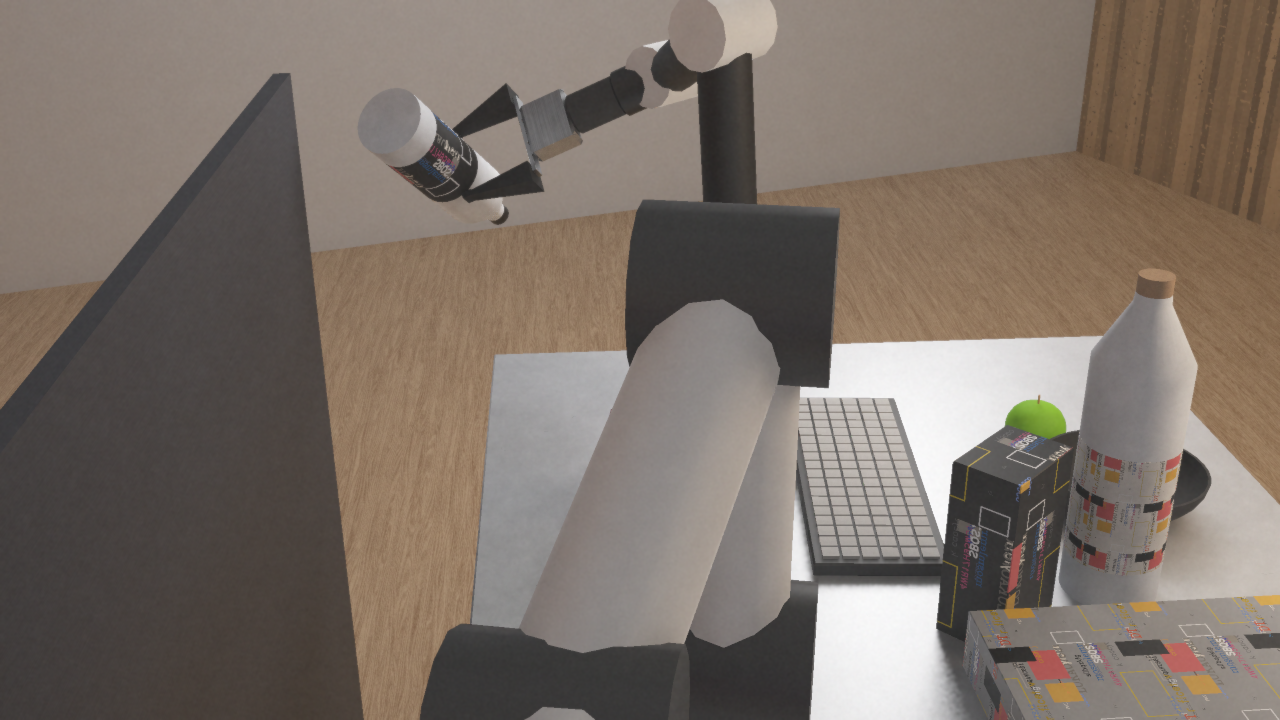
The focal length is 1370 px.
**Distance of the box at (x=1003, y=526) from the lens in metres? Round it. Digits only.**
1.1

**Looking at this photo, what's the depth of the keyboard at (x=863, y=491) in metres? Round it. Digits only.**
1.4

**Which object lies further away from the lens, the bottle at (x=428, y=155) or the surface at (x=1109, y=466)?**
bottle at (x=428, y=155)

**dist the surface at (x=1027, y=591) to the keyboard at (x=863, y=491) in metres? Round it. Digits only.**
0.3

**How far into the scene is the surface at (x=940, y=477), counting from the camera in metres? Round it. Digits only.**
1.5

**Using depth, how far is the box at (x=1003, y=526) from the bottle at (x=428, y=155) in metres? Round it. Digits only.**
0.9

